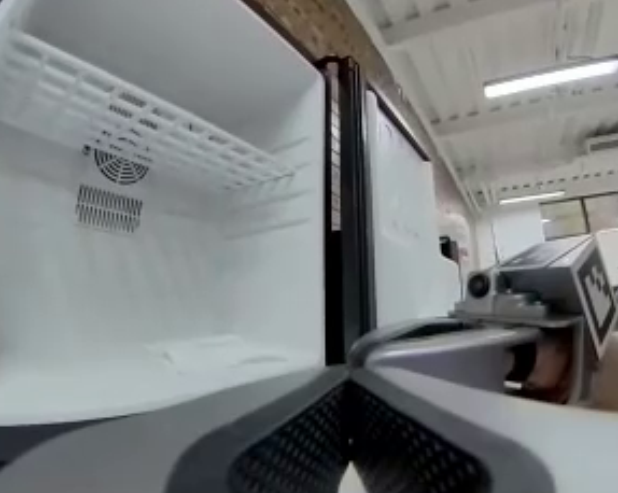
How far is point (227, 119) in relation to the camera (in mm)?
504

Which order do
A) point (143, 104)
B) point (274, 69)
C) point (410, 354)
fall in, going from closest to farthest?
point (410, 354) → point (143, 104) → point (274, 69)

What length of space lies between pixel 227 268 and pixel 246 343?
0.114m

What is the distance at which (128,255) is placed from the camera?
1.321 feet

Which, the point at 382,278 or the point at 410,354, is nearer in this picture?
the point at 410,354

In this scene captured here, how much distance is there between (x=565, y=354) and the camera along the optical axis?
158mm

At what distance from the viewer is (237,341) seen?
1.486 feet

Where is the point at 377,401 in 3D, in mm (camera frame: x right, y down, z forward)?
(19, 44, 87)

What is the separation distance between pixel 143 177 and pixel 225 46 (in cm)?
20.9

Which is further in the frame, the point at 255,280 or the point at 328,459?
the point at 255,280

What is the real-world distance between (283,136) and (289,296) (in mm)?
221

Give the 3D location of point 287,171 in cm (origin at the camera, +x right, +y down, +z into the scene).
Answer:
(-3.0, -10.2, 43.2)

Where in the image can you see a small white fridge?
[121,227]

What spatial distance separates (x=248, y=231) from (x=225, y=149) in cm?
12.3

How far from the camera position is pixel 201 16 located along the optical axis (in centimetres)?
32.6

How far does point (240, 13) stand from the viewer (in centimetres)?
33.2

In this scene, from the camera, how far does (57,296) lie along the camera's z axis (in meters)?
0.327

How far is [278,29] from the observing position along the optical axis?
36.2 cm
